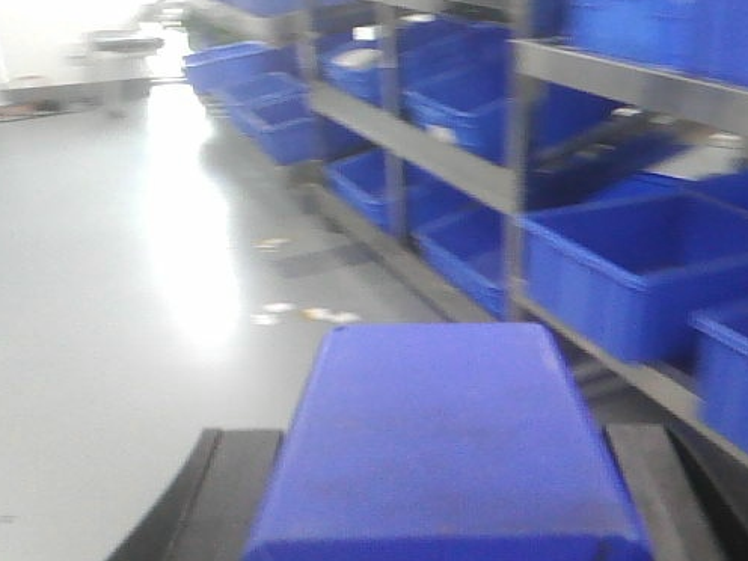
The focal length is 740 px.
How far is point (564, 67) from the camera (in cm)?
132.1
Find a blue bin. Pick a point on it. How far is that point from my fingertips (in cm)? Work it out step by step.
Where the fingertips would meet: at (443, 459), depth ≈ 12.0 cm
Blue bin: at (448, 516), depth ≈ 8.6 cm
Ahead = object depth - fingertip depth = 8.6 - 12.0 = -3.4 cm
Right of the fingertips ≈ 0.1 cm
Down from the fingertips ≈ -0.2 cm
Distance = sqrt(ahead^2 + right^2 + down^2) = sqrt((-3.4)^2 + 0.1^2 + (-0.2)^2) = 3.4 cm
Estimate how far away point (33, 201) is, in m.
3.588
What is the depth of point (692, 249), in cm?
166.2
